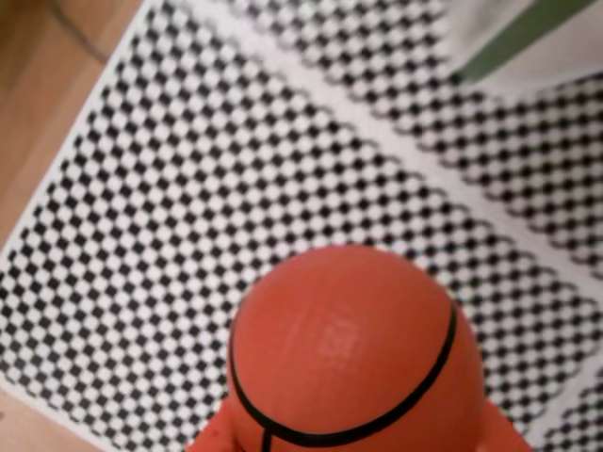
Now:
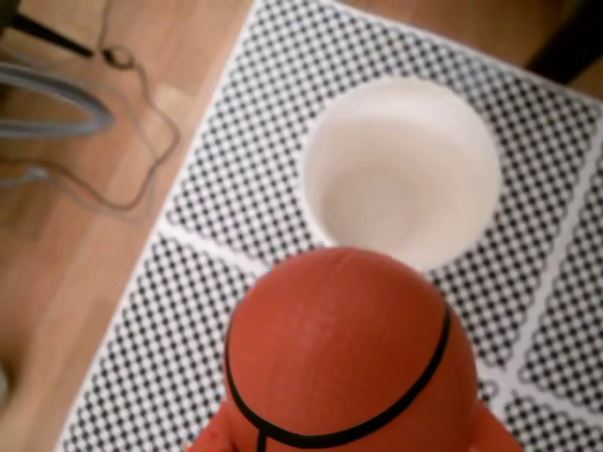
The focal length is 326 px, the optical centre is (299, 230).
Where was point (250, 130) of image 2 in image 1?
out of view
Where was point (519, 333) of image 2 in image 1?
out of view
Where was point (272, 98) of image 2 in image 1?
out of view
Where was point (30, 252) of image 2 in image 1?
[3, 101]
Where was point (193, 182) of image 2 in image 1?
out of view
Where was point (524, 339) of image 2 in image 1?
out of view
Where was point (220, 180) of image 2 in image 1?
out of view
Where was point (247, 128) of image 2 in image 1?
out of view
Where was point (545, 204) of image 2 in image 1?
out of view
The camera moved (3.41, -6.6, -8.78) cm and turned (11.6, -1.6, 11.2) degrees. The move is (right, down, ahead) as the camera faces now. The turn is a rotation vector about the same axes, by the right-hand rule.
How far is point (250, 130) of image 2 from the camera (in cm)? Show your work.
Match in image 1: out of view, so can't triangulate
Depth ≈ 26.1 cm
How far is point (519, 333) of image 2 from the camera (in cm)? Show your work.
Match in image 1: out of view, so can't triangulate
Depth ≈ 23.7 cm
